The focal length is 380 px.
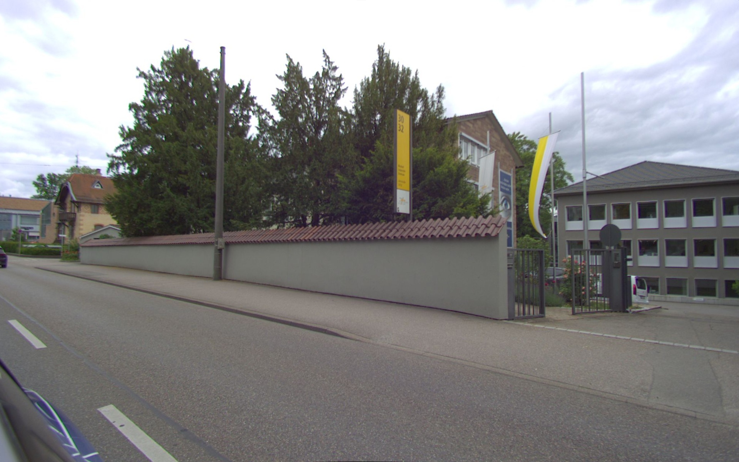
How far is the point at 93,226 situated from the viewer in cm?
5472

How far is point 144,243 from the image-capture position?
850 inches

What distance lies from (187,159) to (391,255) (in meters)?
18.4

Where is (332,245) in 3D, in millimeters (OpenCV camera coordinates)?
(-908, 434, 11204)

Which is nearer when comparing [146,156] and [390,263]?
[390,263]

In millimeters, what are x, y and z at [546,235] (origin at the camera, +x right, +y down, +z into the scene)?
(6677, 222, 14051)

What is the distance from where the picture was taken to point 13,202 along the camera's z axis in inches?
3099

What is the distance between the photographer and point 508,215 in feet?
27.1

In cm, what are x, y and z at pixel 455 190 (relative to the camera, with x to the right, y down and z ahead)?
(257, -105, 1074)

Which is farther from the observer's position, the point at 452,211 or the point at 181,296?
the point at 181,296

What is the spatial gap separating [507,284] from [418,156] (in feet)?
15.3

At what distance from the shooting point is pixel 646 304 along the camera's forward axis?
12.9 meters

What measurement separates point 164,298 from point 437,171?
340 inches

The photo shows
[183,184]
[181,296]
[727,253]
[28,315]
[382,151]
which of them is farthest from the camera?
[727,253]

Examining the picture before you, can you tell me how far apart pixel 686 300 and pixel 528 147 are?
98.3 ft

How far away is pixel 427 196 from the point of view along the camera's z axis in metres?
10.6

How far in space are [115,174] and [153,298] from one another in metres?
14.8

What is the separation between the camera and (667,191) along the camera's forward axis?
35.9 metres

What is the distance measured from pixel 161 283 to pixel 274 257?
18.5ft

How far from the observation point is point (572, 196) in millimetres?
40573

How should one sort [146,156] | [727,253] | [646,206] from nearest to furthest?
[146,156] → [727,253] → [646,206]

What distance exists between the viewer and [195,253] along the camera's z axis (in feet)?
56.5

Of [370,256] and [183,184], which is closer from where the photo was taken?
[370,256]
